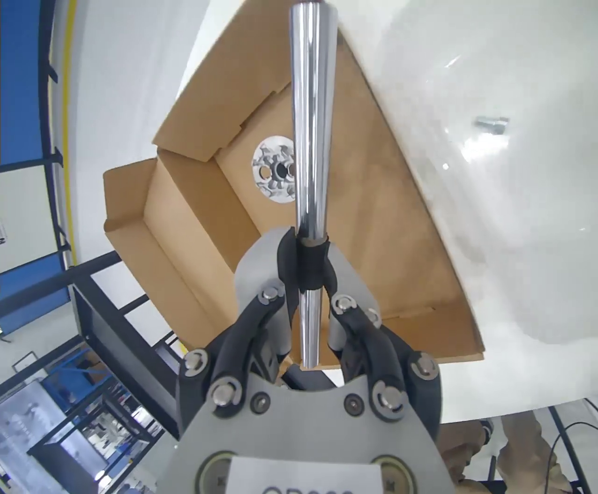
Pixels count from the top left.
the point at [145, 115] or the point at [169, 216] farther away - the point at [145, 115]
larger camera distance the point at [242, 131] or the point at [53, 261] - the point at [53, 261]
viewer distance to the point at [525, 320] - 21 cm
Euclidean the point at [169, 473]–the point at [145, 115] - 144 cm
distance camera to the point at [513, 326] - 21 cm
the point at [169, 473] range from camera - 5 cm
